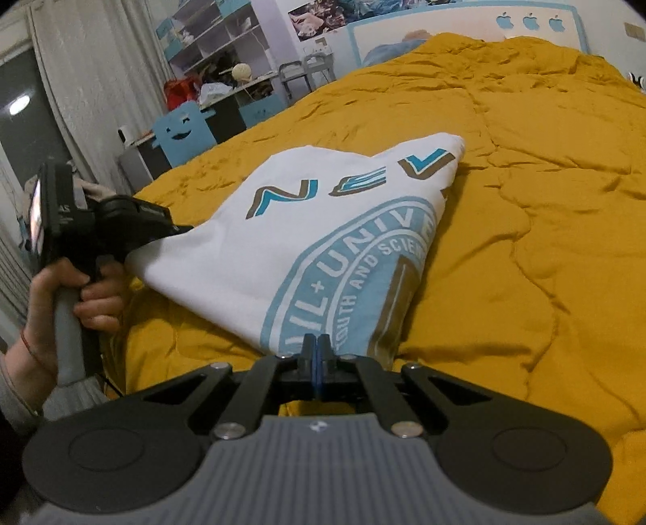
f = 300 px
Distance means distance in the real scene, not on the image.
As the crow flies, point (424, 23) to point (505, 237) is 191.2 centimeters.
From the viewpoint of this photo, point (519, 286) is 15.8 centimeters away.
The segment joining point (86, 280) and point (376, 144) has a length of 49.3 centimeters.
